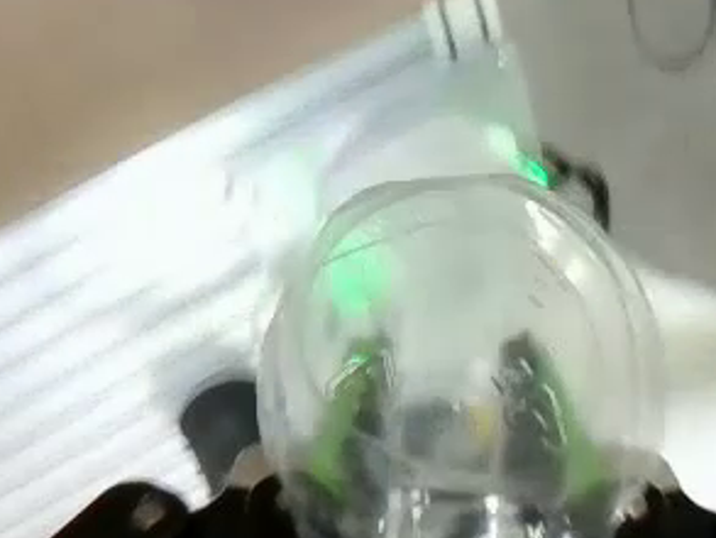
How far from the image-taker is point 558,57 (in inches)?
61.53

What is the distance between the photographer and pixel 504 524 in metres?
0.10

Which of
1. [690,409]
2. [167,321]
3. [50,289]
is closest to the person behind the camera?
[690,409]

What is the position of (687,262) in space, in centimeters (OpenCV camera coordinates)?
(76.9, -0.4, 198.3)

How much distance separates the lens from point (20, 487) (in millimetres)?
644

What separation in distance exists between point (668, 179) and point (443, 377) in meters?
1.86

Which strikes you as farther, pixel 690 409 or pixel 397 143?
pixel 397 143

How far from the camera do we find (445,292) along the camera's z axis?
0.11m

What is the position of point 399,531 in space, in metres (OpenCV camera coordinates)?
(0.005, 0.030, 0.100)

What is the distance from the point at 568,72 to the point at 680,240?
581 mm

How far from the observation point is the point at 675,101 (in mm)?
1749

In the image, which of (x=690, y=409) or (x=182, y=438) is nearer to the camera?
(x=690, y=409)

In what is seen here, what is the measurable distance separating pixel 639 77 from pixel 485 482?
1.71 metres

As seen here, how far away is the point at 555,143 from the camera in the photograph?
165.6 centimetres

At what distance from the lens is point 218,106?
0.43 meters

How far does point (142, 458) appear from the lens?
68.3cm

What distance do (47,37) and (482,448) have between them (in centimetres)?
33.5
